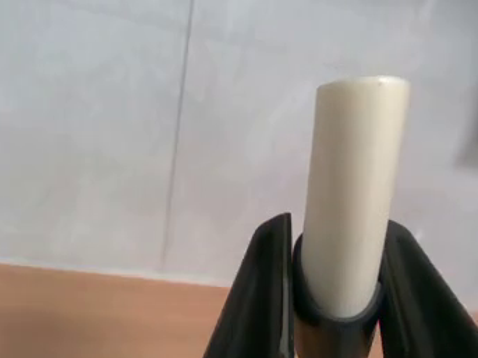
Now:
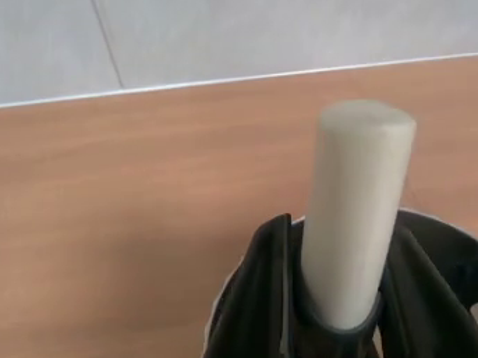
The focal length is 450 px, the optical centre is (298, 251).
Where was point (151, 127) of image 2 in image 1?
[179, 314]
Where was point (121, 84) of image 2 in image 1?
[162, 266]
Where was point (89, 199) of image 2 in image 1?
out of view
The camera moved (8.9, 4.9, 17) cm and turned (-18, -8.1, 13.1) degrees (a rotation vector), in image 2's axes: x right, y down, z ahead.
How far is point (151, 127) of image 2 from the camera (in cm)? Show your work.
Match in image 1: (179, 314)
Lens distortion: small
Corrected for the turn = (179, 314) rotated by (18, 8.1, -13.1) degrees = (246, 190)
Shift in x = 246 - 151 = 95 px
Pixels from centre = 246 - 298 = -52 px
Depth = (focal length × move right - pixels from centre × move ahead) / shift = (450 × 8.9 - (-52) × 17) / 95 = (4005 - (-884)) / 95 = 4889 / 95 = 51.5 cm
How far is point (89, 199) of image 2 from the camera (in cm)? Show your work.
Match in image 1: out of view, so can't triangulate
Depth by eye ≈ 43.7 cm
